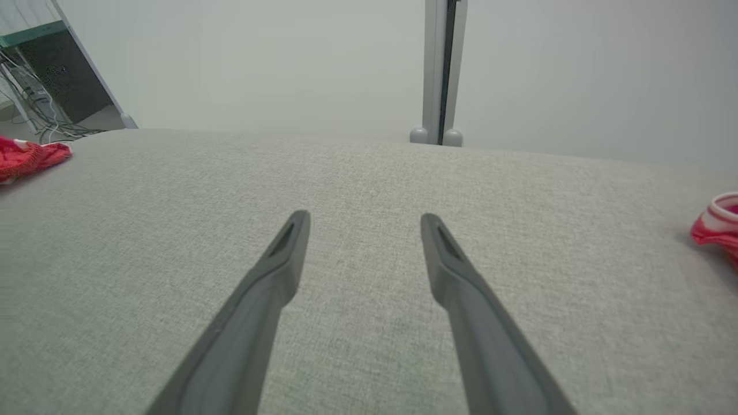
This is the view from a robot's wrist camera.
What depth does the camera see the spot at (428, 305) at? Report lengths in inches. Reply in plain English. Around 6.4 inches.
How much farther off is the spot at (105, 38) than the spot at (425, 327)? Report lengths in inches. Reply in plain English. I'd say 22.8 inches.
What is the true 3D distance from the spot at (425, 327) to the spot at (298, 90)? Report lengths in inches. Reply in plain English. Roughly 24.1 inches.
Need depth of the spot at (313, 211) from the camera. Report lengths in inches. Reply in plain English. About 9.3 inches from the camera.
